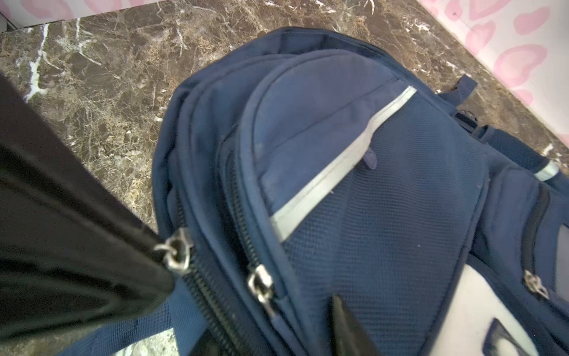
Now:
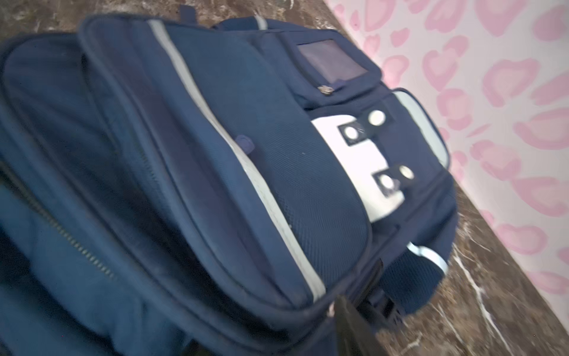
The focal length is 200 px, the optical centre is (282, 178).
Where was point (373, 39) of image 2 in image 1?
[483, 28]
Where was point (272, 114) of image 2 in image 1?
[403, 180]
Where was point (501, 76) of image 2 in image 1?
out of view
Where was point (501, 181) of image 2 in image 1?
out of view
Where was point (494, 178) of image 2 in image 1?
out of view
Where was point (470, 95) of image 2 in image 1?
out of view
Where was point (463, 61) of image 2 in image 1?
out of view
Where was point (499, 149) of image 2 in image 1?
out of view
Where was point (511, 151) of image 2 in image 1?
out of view
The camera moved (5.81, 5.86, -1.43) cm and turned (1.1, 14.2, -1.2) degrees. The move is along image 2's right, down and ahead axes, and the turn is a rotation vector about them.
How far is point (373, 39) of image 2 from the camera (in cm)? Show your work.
In image 1: (483, 28)
Lens distortion: small, but non-square pixels can throw off triangulation
Estimated depth ≈ 45.0 cm
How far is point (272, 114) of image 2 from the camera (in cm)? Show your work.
In image 1: (403, 180)
Lens distortion: small
Corrected for the turn = (403, 180) rotated by (-1.1, -14.2, 1.2) degrees = (343, 185)
Parallax in x = 343 - 272 = 71 px
Pixels from centre = 343 - 282 = 61 px
Depth = (focal length × move right - pixels from centre × move ahead) / parallax = (200 × 5.81 - 61 × (-1.43)) / 71 = (1162 - (-87.23)) / 71 = 1249.23 / 71 = 17.6 cm
